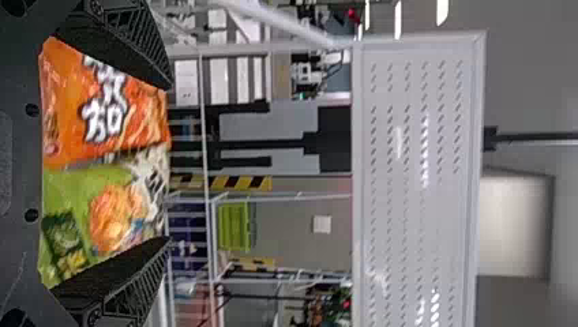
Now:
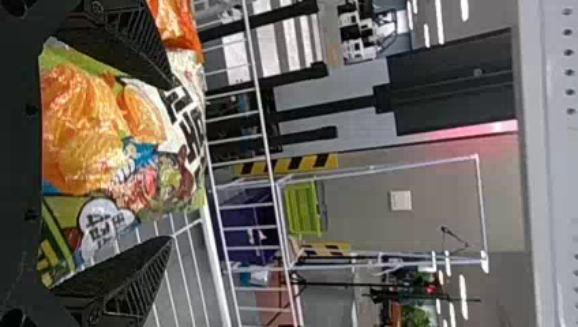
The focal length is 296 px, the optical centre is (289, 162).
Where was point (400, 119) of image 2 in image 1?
[323, 160]
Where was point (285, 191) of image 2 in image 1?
[219, 208]
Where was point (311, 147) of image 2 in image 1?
[248, 171]
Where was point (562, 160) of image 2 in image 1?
[368, 235]
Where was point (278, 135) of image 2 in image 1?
[219, 157]
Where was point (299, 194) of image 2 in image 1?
[232, 211]
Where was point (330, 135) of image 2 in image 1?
[265, 163]
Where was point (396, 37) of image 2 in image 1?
[340, 66]
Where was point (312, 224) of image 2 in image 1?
[242, 240]
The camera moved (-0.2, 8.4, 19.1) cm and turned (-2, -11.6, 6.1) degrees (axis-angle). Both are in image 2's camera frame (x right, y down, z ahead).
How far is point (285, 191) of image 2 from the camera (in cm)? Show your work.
Same point in image 1: (219, 208)
Lens distortion: small
Corrected for the turn = (219, 208) rotated by (2, 11.6, -6.1) degrees = (285, 200)
Shift in y = 200 - 191 = 9 px, too small to triangulate
Depth ~ 178.2 cm
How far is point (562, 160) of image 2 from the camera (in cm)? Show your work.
Same point in image 1: (368, 235)
Lens distortion: small
Corrected for the turn = (368, 235) rotated by (2, 11.6, -6.1) degrees = (443, 217)
Shift in x = 443 - 562 = -119 px
Pixels from centre = 443 - 289 = 154 px
Depth = (focal length * move right - pixels from centre * move ahead) / shift = (296 * (-0.2) - 154 * 19.1) / (-119) = (-59.2 - 2941.4) / (-119) = -3000.6 / (-119) = 25.2 cm
